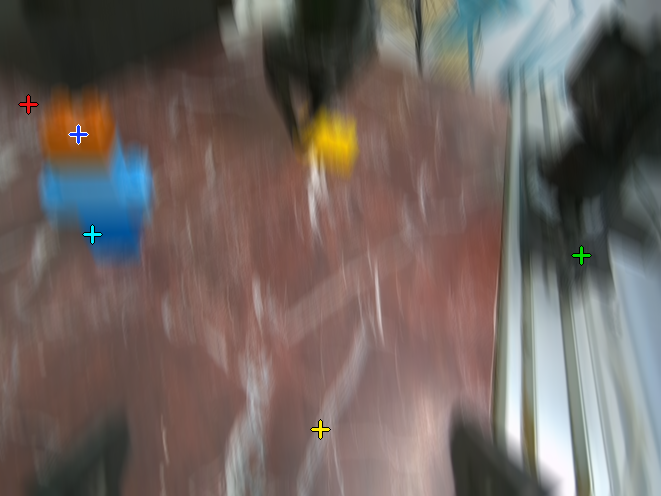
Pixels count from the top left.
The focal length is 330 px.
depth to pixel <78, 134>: 17 cm
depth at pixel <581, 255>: 30 cm
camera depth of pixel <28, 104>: 31 cm
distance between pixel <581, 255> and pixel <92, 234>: 39 cm
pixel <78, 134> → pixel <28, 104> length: 25 cm
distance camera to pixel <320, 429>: 20 cm
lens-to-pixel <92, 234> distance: 22 cm
